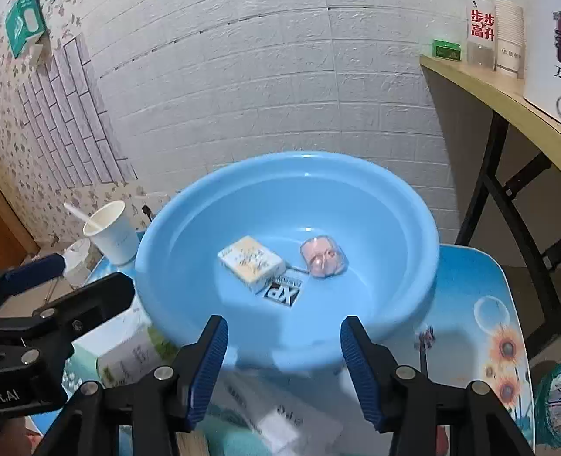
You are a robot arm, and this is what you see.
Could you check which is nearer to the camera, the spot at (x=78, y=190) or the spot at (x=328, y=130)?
spot at (x=328, y=130)
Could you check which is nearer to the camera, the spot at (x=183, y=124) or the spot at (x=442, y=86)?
spot at (x=442, y=86)
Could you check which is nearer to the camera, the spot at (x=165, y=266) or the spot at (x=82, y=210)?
spot at (x=165, y=266)
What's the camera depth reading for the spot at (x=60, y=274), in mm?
153
